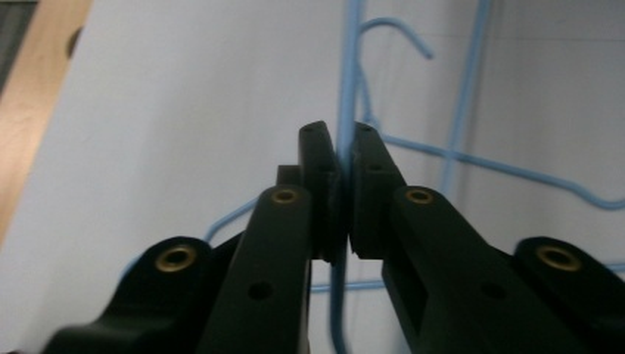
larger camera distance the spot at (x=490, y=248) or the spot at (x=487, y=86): The spot at (x=487, y=86)
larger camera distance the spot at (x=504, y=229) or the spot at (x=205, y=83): The spot at (x=205, y=83)
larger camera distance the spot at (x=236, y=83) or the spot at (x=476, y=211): The spot at (x=236, y=83)
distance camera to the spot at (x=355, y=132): 11 centimetres
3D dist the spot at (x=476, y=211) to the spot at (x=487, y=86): 9 centimetres
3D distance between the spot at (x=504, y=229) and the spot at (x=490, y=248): 17 centimetres
